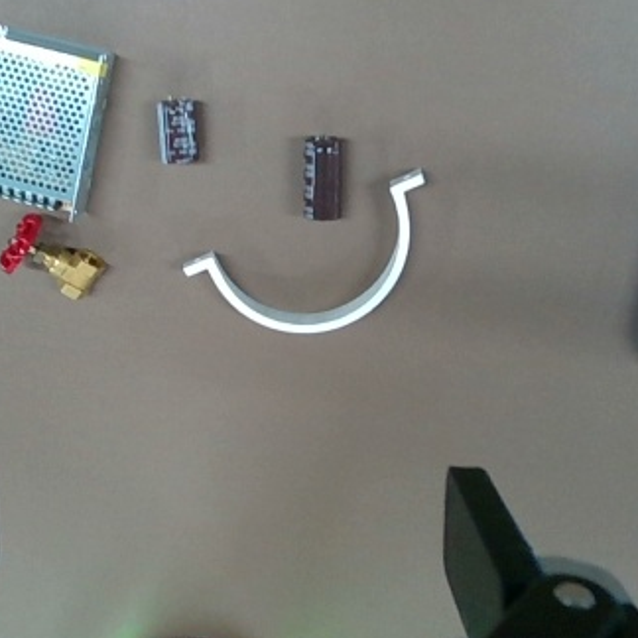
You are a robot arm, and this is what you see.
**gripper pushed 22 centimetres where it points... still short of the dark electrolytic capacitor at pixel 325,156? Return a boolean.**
true

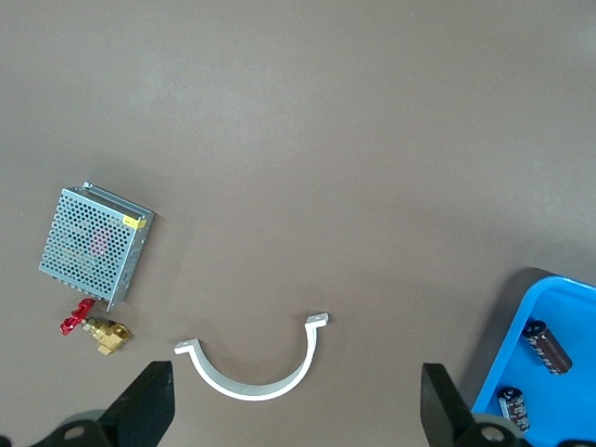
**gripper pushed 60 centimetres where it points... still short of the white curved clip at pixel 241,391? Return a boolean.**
false

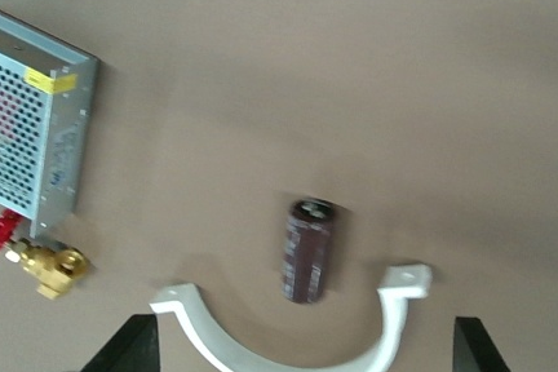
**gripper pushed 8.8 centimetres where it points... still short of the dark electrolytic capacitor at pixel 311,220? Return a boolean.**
true

